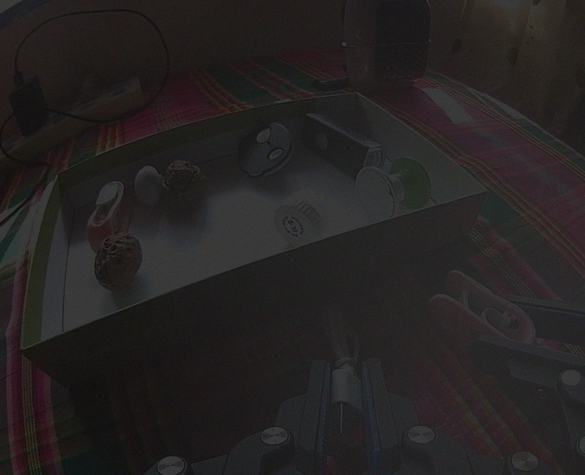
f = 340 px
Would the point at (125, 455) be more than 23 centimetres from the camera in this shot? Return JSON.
{"value": false}

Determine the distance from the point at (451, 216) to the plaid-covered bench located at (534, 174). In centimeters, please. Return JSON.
{"value_cm": 16.5}

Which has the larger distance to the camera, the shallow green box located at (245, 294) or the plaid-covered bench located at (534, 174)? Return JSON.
{"value": "plaid-covered bench"}

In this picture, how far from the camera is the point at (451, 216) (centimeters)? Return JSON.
{"value_cm": 16.1}

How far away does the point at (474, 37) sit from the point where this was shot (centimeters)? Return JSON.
{"value_cm": 59.5}

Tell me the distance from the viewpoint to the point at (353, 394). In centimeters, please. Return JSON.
{"value_cm": 10.0}

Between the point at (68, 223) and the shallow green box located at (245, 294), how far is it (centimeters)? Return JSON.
{"value_cm": 15.9}

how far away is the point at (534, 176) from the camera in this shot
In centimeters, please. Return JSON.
{"value_cm": 24.2}

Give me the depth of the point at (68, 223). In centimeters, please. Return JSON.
{"value_cm": 20.0}

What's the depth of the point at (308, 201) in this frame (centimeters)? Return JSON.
{"value_cm": 16.5}

